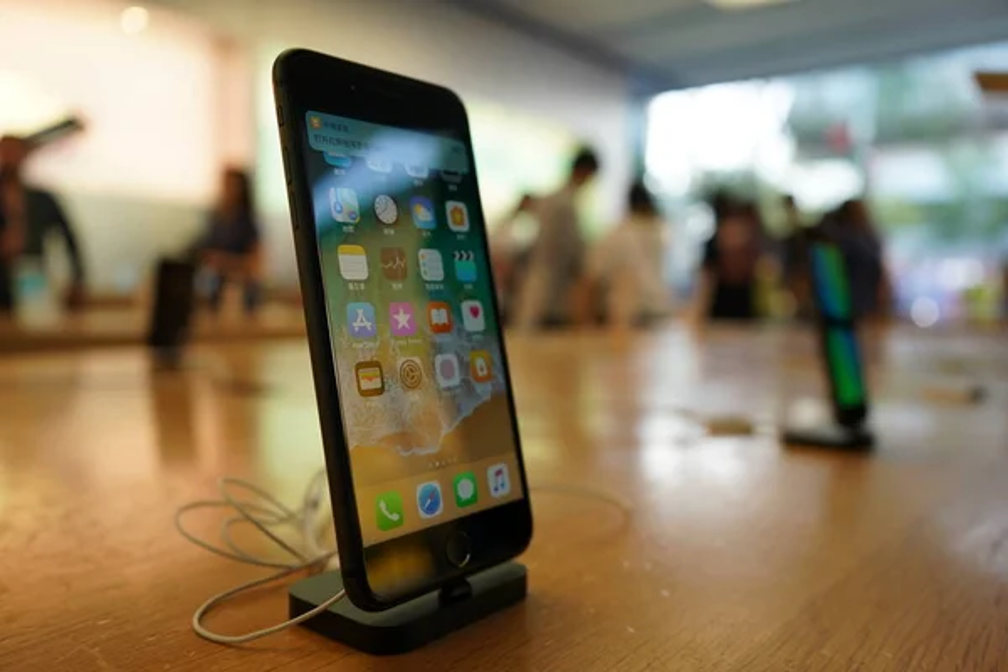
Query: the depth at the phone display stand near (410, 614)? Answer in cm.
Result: Around 37.3 cm
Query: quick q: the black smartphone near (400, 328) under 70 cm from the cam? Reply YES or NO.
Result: YES
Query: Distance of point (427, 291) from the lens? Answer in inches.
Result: Around 16.0 in
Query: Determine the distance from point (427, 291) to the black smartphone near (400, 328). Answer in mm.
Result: Around 20 mm
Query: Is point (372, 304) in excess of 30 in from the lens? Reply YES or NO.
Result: NO
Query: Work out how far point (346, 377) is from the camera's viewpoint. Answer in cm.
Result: Around 37.0 cm
